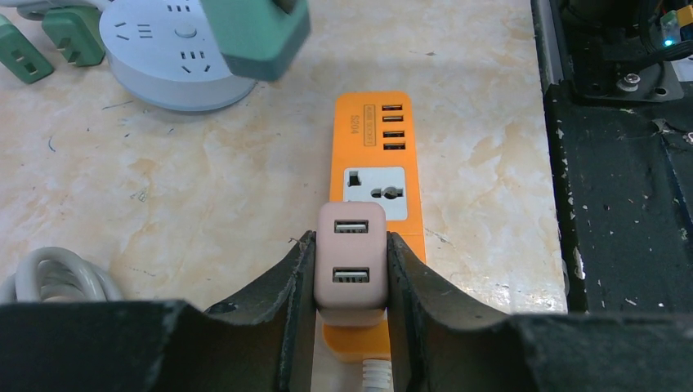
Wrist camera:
If a laser pointer's dot moved from the teal USB plug seen at column 22, row 59 to the orange socket strip seen at column 373, row 143 on a screen displaying this picture, would it travel right or left?
A. left
B. right
Answer: B.
If you rotated this photo by 180 degrees, would the teal USB plug seen at column 22, row 59 be the lower of the two, compared with the orange socket strip seen at column 373, row 143?
A. no
B. yes
Answer: B.
Imagine a barrier running down the right edge of the frame. Which would be nearer to it sideways, the teal USB plug seen at column 22, row 59 or the orange socket strip seen at column 373, row 143?
A. the teal USB plug
B. the orange socket strip
Answer: B.
